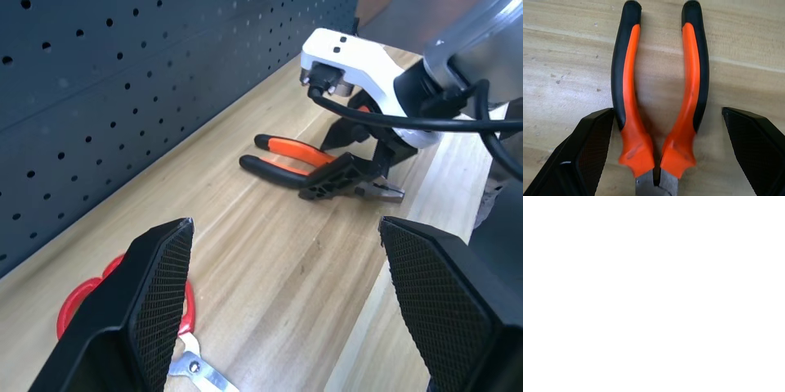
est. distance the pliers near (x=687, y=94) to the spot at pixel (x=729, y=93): 0.036 m
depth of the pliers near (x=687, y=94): 0.094 m
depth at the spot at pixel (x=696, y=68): 0.093 m
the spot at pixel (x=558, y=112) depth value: 0.107 m
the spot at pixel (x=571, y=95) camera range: 0.108 m
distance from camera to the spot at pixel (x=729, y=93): 0.109 m
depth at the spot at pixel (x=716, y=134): 0.105 m
